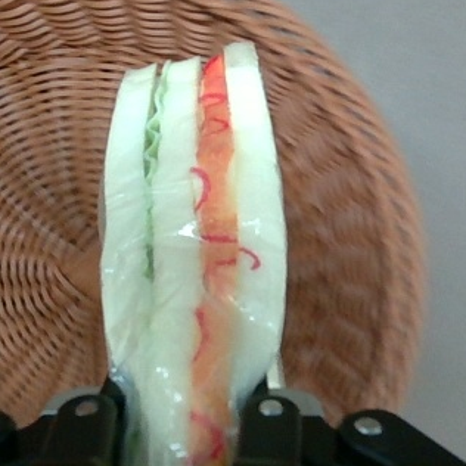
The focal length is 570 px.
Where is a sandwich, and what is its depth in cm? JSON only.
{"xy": [196, 276], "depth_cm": 13.4}
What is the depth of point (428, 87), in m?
0.293
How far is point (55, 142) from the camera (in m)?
0.281
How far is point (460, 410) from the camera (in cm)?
31.1
